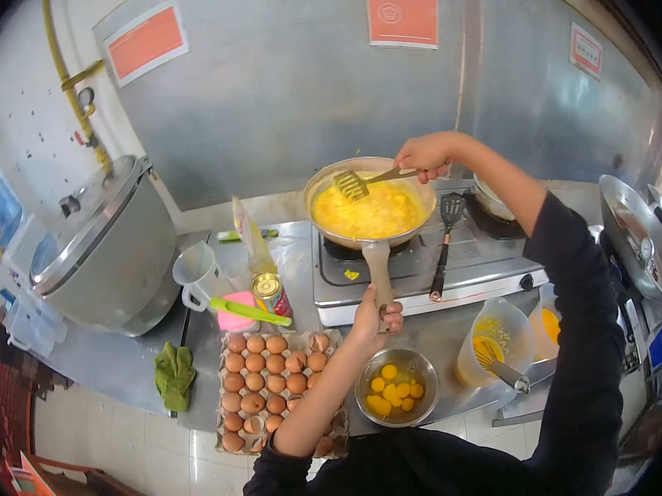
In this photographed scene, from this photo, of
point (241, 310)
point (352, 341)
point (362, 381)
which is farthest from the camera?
point (241, 310)

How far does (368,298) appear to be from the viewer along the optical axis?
37.1 cm

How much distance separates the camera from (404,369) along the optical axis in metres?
0.499

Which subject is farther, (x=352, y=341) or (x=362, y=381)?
(x=362, y=381)

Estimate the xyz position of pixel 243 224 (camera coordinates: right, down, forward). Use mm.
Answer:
(-209, -57, 583)

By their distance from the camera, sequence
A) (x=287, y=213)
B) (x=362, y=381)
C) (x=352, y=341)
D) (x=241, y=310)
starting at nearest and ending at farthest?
(x=352, y=341) < (x=362, y=381) < (x=241, y=310) < (x=287, y=213)

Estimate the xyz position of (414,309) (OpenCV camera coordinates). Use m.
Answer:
(0.202, 0.145, 0.575)

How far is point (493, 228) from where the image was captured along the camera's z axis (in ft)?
2.016

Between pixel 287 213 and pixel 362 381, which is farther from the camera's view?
pixel 287 213

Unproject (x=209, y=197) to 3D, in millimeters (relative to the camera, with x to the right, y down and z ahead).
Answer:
(-509, -215, 969)

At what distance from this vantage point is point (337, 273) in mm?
574

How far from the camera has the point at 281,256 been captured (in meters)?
0.789

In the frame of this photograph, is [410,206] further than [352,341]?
Yes

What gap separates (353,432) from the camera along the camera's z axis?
477mm

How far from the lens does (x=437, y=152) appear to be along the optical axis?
27.3cm

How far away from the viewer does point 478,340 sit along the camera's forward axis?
18.92 inches

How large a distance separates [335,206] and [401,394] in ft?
1.532

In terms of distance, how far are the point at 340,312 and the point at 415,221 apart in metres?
0.277

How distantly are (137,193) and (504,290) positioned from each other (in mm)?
955

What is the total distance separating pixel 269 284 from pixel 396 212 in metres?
0.342

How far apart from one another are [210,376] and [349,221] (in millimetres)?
524

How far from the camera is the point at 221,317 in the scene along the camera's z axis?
568mm

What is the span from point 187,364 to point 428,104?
1.097 m
